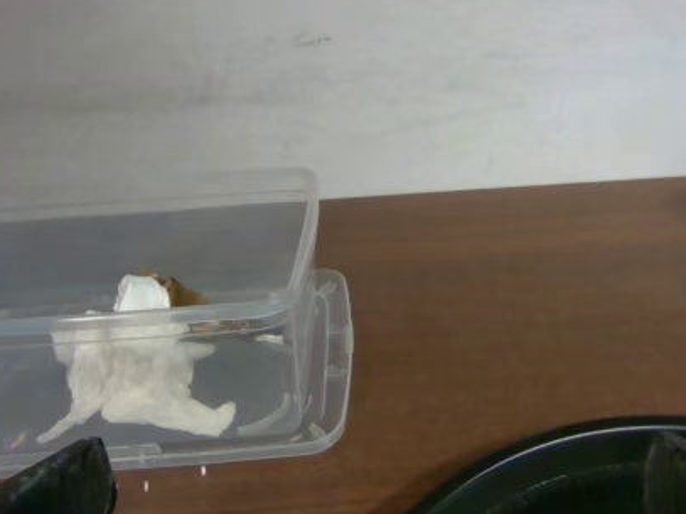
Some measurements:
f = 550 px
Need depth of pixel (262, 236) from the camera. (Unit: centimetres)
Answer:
43.5 centimetres
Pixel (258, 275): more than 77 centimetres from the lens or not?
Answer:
No
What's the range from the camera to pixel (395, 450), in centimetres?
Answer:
31.3 centimetres
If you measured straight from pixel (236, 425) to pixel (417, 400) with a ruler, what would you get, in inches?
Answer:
4.4 inches
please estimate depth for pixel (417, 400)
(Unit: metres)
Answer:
0.346 metres
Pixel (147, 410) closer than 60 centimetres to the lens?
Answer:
Yes
